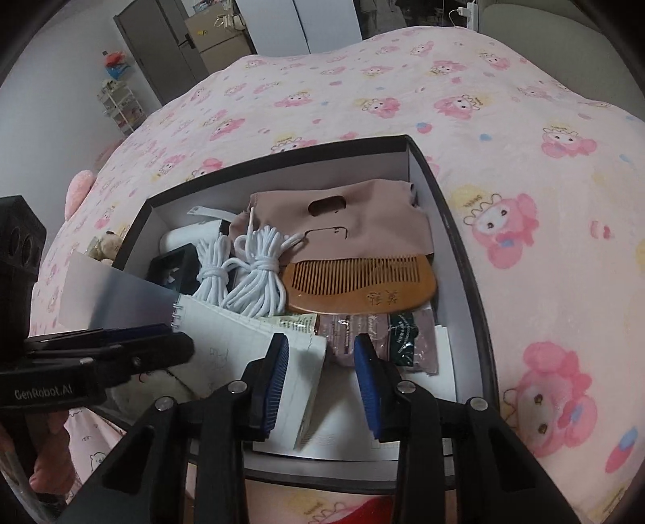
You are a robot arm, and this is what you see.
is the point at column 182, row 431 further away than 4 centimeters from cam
yes
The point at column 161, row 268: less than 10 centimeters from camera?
no
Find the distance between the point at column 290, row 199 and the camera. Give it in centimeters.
It's 22.1 centimeters away.
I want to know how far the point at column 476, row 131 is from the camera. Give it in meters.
Depth: 0.236 meters.
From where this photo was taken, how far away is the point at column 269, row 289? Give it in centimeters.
It's about 18.7 centimeters away.
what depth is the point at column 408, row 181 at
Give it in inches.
Its depth is about 8.3 inches.
